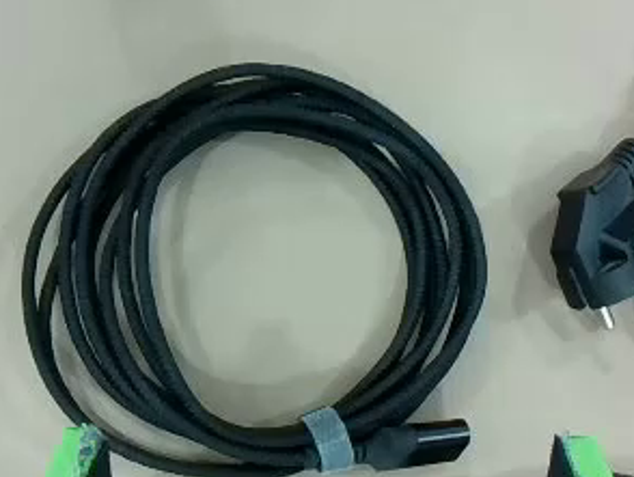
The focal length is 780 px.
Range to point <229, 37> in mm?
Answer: 263 mm
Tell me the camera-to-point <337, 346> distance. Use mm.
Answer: 258 mm
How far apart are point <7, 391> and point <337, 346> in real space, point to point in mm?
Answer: 110 mm
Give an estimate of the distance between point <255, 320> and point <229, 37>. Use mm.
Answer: 97 mm
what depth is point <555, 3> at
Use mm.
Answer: 287 mm
